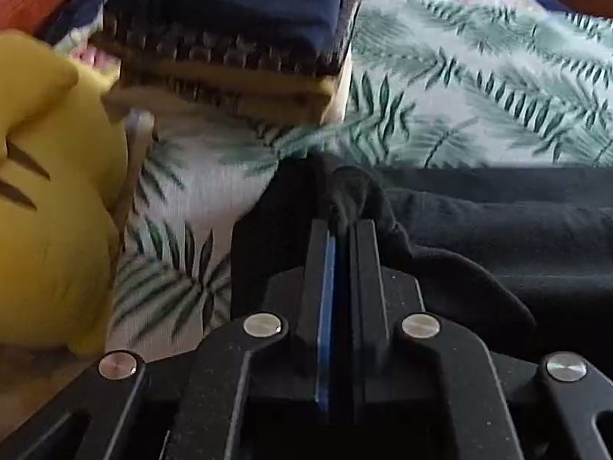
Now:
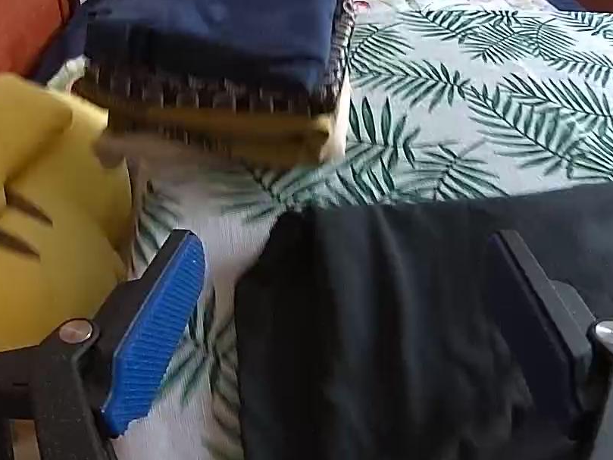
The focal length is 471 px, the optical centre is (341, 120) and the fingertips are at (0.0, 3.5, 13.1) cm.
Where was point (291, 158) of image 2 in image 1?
[293, 117]
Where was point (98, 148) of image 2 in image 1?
[107, 98]
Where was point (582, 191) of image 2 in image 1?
[568, 170]
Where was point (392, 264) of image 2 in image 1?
[385, 216]
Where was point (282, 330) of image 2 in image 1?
[276, 271]
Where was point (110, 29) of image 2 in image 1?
out of view
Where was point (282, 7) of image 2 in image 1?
out of view
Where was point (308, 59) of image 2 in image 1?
[317, 24]
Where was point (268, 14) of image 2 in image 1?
out of view
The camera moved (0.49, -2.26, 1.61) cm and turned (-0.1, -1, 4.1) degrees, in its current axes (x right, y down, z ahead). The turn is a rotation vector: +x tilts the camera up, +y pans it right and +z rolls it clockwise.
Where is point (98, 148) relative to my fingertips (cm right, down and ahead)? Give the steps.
In image 1: (107, 98)
Lens distortion: too large to triangulate
Depth ≈ 28.2 cm
Right of the camera ≈ -16.1 cm
Down from the camera ≈ 1.8 cm
Offset = (right, down, depth) − fingertips = (-16.1, 1.8, 28.2) − (0.0, 3.5, 13.1) = (-16.1, -1.7, 15.1) cm
Would the fingertips close on that exact spot? no
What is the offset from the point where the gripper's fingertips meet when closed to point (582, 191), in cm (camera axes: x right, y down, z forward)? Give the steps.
In image 1: (568, 170)
Lens distortion: too large to triangulate
Depth ≈ 27.0 cm
Right of the camera ≈ 15.4 cm
Down from the camera ≈ 4.5 cm
Offset = (right, down, depth) − fingertips = (15.4, 4.5, 27.0) − (0.0, 3.5, 13.1) = (15.4, 1.0, 13.9) cm
Would the fingertips close on that exact spot? no
